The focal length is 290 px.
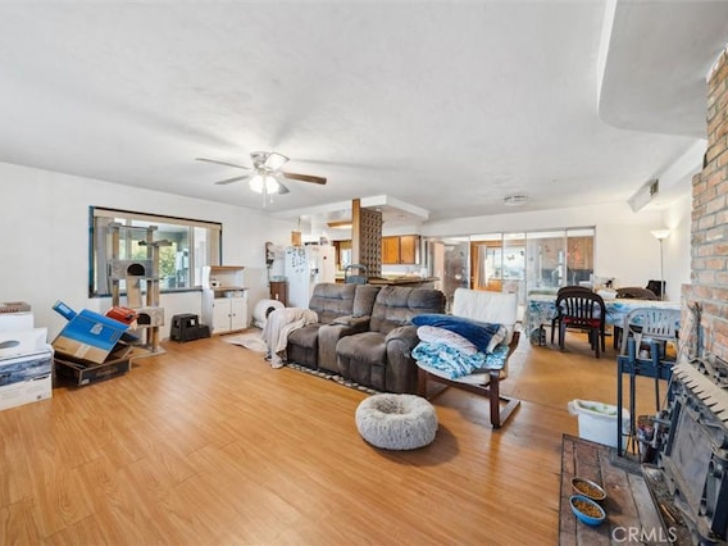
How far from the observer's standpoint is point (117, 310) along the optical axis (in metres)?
3.73

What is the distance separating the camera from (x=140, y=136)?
2745 mm

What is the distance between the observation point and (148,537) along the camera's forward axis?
1.36 m

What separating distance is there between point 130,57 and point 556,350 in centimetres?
566

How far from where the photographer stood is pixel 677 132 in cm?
215

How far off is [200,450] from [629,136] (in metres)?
4.37

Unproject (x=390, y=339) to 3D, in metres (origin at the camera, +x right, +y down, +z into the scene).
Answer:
(0.26, 0.65, 2.88)

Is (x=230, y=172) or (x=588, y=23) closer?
(x=588, y=23)

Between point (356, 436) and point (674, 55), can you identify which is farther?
point (356, 436)

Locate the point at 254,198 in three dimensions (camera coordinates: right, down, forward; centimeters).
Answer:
(-195, -133, 522)

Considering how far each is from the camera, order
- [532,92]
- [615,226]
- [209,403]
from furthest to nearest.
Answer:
[615,226] > [209,403] > [532,92]

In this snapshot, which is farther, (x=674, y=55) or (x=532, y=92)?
(x=532, y=92)

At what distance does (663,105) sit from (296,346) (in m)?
3.80

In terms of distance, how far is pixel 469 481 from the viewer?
1754 mm

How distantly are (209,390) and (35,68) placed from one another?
8.98 feet

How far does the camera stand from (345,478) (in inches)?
69.2

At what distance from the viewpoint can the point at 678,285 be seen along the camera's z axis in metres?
4.52

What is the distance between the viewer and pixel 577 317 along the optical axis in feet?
13.8

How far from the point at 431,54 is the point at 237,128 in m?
1.72

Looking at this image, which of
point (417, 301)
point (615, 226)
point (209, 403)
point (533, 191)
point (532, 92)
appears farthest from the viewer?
point (615, 226)

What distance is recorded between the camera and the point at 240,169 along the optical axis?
12.2ft

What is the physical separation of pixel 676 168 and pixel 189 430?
223 inches

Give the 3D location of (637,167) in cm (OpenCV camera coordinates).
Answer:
(329, -127, 355)
